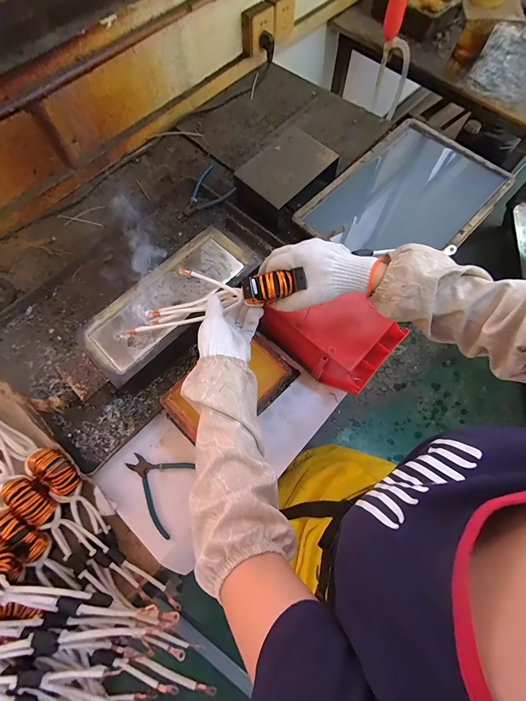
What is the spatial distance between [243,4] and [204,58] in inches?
6.70

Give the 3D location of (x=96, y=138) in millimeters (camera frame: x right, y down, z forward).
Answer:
(-416, -531, 766)

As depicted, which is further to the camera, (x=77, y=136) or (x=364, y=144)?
(x=364, y=144)

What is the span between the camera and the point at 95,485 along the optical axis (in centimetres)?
52.0

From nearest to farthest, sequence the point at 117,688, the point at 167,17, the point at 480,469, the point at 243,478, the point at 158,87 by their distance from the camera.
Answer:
the point at 480,469 < the point at 243,478 < the point at 117,688 < the point at 167,17 < the point at 158,87

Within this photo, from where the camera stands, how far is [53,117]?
0.672m

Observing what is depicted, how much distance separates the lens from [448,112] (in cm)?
162.5

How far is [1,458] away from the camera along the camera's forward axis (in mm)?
519

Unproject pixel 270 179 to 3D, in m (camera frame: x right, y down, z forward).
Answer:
(0.018, -0.389, 0.697)

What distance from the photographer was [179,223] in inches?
28.58

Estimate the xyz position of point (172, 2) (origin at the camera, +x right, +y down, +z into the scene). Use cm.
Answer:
(-20.4, -78.3, 68.8)

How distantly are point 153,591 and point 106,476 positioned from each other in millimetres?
201

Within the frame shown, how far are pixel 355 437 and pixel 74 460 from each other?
3.554 ft

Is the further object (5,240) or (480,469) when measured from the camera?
(5,240)

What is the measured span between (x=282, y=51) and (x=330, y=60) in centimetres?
28.3

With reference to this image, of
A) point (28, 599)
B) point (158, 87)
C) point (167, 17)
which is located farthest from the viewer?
point (158, 87)

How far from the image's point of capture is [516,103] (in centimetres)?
86.0

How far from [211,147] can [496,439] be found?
0.925 m

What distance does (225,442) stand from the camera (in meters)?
0.340

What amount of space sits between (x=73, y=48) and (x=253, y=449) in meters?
0.867

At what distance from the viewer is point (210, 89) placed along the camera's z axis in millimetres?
896

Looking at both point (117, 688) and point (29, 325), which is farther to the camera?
point (29, 325)

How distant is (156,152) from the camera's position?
2.727ft
